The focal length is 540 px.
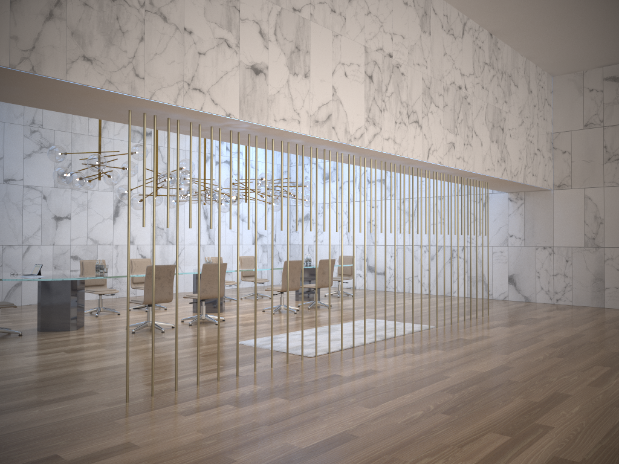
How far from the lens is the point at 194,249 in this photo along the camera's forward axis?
14341 millimetres

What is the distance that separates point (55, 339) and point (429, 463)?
586cm

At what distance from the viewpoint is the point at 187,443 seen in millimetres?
3565

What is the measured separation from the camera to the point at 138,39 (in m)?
4.28

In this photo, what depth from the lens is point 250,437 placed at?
369cm

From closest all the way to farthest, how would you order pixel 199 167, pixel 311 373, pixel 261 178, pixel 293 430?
pixel 293 430 < pixel 199 167 < pixel 311 373 < pixel 261 178

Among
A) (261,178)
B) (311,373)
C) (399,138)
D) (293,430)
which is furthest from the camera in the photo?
(261,178)

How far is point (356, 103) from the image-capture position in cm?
643

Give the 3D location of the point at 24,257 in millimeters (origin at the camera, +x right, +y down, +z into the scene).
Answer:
(-5926, 522, 11145)

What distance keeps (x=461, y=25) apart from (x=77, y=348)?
24.1ft

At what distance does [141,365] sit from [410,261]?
9.46 meters

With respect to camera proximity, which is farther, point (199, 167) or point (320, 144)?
point (320, 144)

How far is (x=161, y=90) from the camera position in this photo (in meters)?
4.43

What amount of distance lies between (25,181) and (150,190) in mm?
2937

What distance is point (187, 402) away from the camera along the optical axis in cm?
447

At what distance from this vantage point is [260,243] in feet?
52.9

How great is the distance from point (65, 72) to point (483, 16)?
7048 millimetres

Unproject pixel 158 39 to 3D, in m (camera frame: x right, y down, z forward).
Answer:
(-1.24, -1.59, 4.42)

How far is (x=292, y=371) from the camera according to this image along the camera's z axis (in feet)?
18.3

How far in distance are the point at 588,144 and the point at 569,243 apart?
7.01 ft

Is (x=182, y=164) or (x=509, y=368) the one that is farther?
(x=182, y=164)

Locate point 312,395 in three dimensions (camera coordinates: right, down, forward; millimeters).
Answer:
(29, 1432, 4696)

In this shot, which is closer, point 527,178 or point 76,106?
point 76,106
